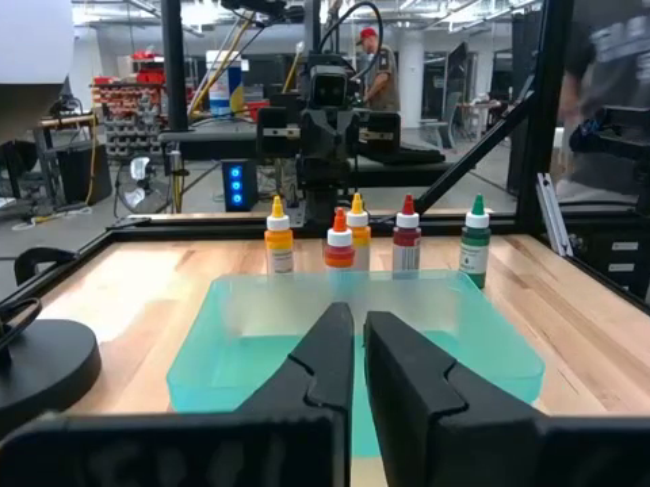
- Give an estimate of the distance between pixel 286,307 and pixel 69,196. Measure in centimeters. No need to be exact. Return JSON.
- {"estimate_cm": 437}
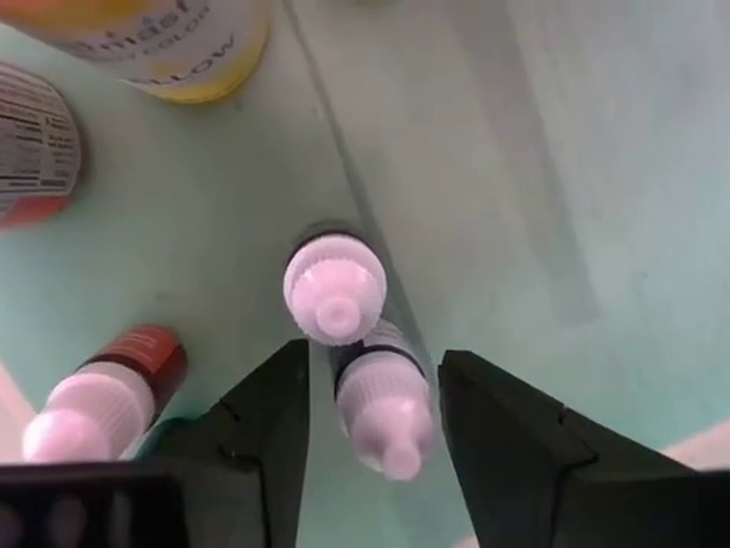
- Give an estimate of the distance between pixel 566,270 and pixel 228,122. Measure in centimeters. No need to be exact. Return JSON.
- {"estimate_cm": 9}
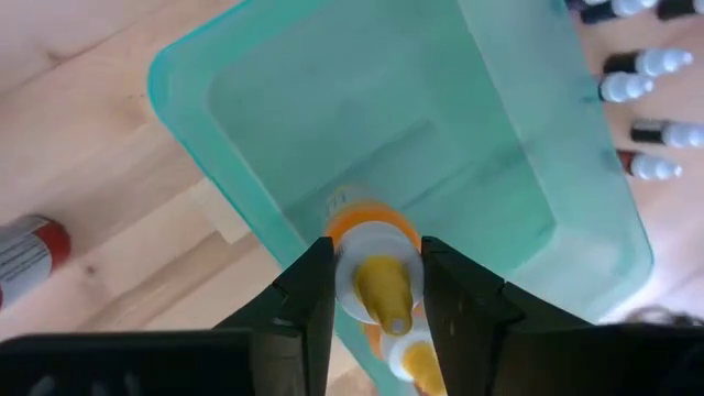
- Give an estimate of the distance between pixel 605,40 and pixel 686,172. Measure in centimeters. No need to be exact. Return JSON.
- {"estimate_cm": 15}
